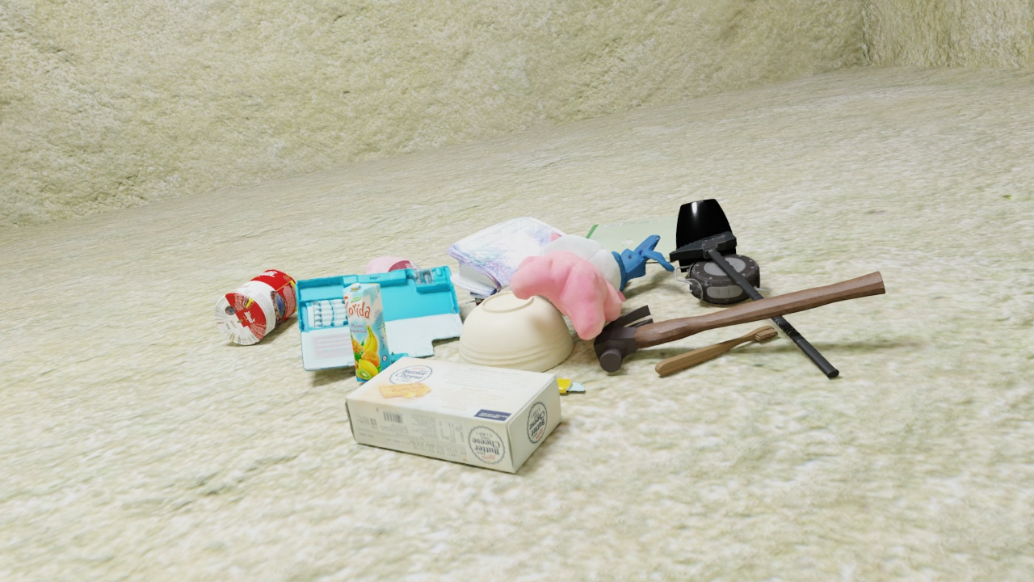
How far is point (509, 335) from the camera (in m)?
0.909
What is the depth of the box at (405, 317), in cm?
105.1
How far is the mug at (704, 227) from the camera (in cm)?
111.6
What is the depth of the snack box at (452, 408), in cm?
78.2
